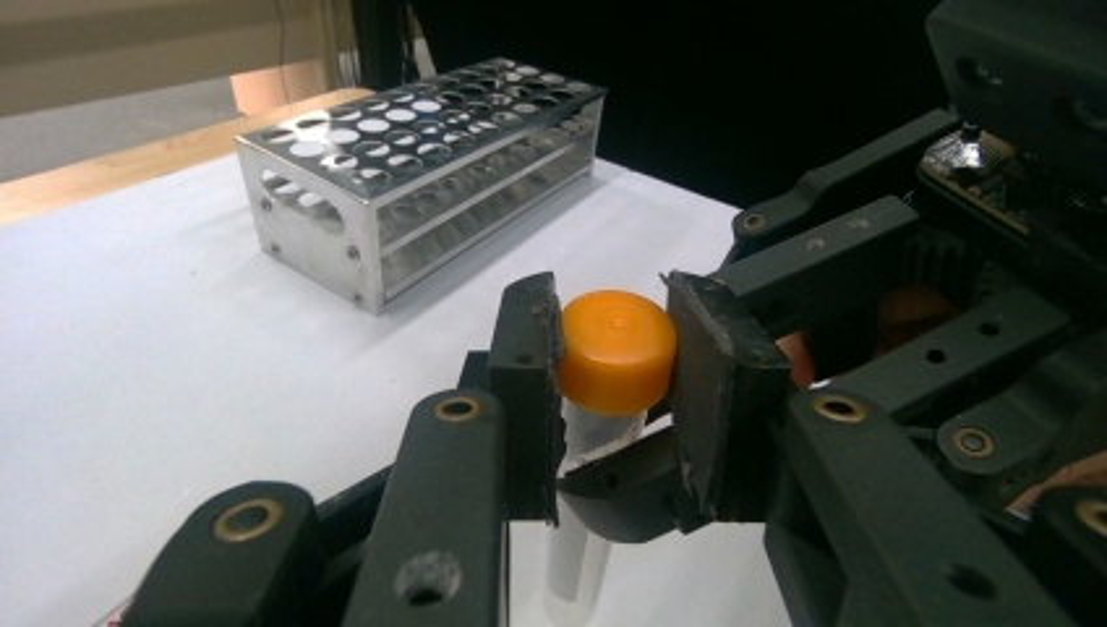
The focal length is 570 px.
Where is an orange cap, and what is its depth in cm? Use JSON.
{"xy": [620, 333], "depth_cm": 9.7}
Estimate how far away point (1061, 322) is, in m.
0.093
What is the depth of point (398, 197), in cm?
29.0
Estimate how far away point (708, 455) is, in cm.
8.1
